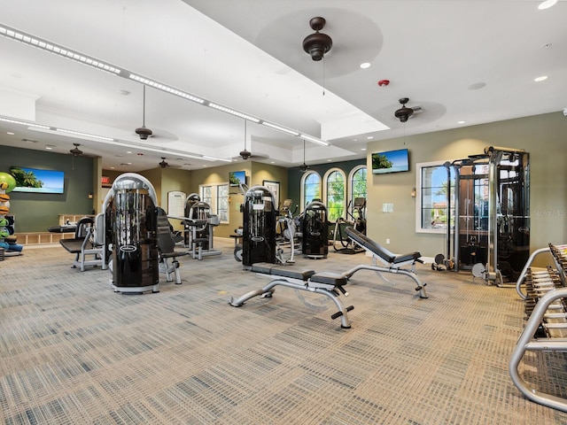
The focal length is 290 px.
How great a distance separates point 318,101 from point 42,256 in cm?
814

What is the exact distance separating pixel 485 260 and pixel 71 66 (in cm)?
860

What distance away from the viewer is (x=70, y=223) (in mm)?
9211

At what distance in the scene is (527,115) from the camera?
5934mm

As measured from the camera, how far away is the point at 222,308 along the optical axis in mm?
3541

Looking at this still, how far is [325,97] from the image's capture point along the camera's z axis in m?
6.58

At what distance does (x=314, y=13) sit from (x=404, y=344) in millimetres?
3343

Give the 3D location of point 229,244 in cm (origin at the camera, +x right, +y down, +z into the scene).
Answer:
(-200, 119, 1070)

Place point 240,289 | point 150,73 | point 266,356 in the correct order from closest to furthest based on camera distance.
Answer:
point 266,356, point 240,289, point 150,73

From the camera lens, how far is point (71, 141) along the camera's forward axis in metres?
8.62

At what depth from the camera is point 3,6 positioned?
371 centimetres

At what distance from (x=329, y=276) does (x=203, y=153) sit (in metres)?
9.59

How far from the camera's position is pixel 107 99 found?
6852 mm

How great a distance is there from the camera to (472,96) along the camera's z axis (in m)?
5.04

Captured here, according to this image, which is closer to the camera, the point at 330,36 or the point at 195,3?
the point at 195,3

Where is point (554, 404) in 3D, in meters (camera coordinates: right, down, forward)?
(1.60, 1.14, 1.72)

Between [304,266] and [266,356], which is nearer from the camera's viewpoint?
[266,356]

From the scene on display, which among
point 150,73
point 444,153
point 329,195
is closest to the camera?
point 150,73

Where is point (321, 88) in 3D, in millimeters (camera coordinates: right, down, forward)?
(782, -2568, 6051)

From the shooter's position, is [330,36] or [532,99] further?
[532,99]

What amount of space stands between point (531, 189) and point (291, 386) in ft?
21.7

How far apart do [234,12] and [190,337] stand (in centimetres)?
322

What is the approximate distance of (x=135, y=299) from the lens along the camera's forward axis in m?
3.89
